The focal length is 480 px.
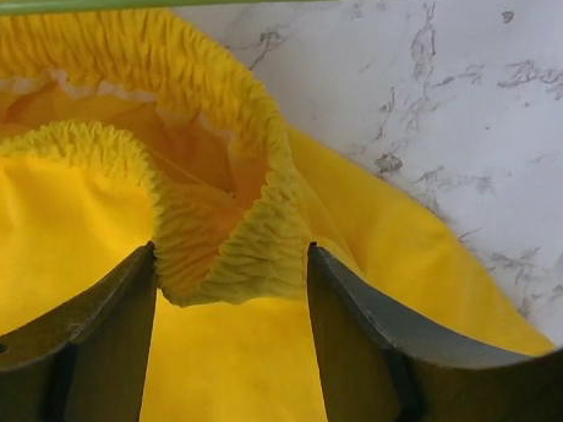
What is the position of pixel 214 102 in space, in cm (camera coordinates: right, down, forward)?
(-2.4, -3.9, 16.8)

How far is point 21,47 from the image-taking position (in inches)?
5.89

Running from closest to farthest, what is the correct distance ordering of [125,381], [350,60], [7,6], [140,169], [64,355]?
[64,355], [125,381], [7,6], [140,169], [350,60]

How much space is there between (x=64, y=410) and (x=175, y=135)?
0.131 meters

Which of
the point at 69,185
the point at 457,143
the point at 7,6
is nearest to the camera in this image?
the point at 7,6

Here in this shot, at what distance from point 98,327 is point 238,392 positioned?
133 mm

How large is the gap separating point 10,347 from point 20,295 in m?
0.126

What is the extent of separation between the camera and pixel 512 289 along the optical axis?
0.262 meters

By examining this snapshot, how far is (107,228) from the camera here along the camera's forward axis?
190mm

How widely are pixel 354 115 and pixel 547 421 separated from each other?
0.187 metres

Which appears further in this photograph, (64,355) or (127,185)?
(127,185)

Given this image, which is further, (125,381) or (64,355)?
(125,381)

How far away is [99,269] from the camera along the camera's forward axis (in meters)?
0.192

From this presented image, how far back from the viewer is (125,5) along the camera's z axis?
148mm

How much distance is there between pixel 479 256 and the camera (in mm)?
253

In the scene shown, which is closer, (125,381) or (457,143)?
(125,381)

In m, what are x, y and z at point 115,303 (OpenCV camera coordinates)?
(-0.034, 0.019, 0.096)

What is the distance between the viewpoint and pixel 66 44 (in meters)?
0.153

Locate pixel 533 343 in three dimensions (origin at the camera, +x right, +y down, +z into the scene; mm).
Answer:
(120, 63, 242)

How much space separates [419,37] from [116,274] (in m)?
0.169

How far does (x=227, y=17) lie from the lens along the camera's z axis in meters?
0.198

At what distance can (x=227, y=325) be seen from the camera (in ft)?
0.680

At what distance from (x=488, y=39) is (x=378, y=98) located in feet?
0.182
